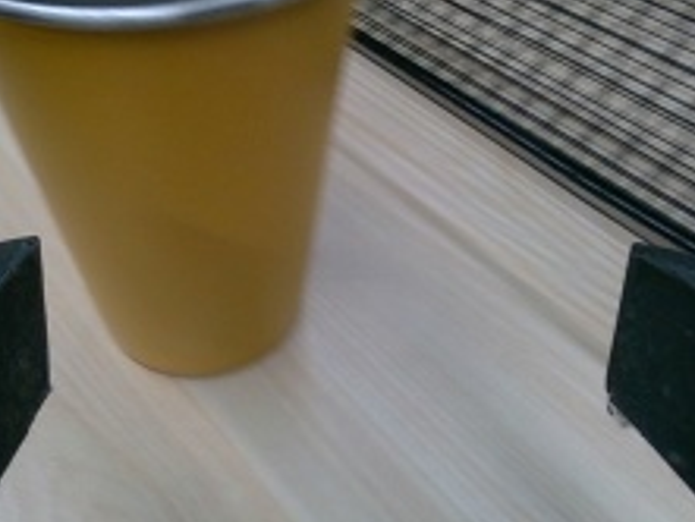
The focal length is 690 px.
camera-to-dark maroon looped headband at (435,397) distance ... no dark maroon looped headband visible
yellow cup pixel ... (168,158)
